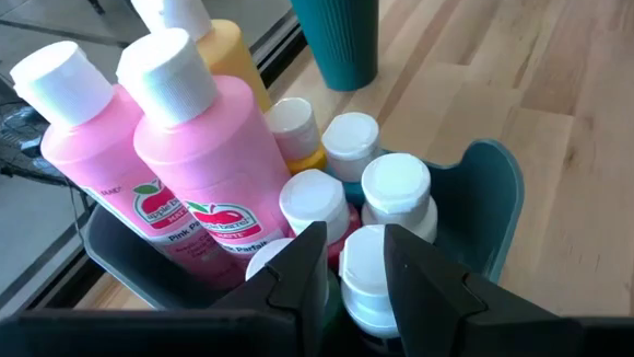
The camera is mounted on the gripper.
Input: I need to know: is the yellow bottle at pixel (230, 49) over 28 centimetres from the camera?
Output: No
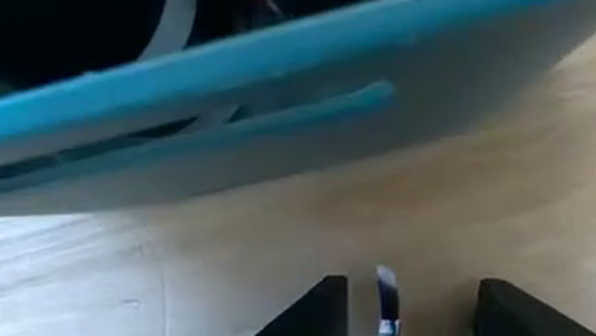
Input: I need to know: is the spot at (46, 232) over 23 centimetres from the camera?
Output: No
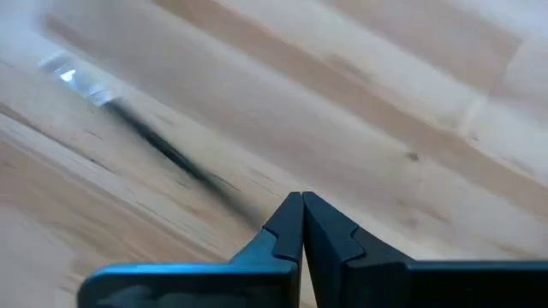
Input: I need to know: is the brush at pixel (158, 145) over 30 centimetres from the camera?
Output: No
